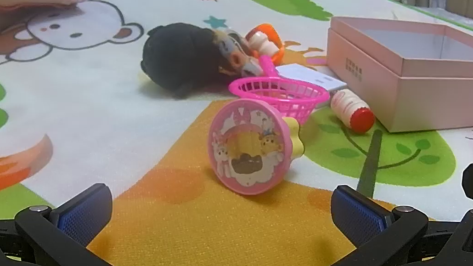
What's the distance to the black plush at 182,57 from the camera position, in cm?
Around 32.4 centimetres.
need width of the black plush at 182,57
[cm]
I'd put it at 7.6 centimetres.
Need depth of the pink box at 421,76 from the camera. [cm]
26.1 centimetres, roughly.
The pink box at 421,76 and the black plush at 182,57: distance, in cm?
22.0 centimetres or so.
